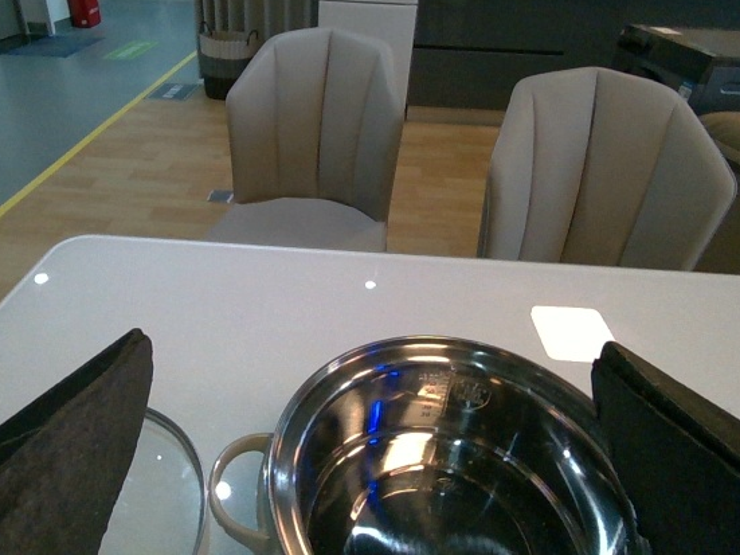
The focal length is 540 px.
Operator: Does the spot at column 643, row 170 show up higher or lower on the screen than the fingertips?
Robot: higher
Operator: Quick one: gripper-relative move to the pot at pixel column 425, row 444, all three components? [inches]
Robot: right by 3, down by 11, forward by 8
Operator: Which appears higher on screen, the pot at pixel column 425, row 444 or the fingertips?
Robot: the fingertips
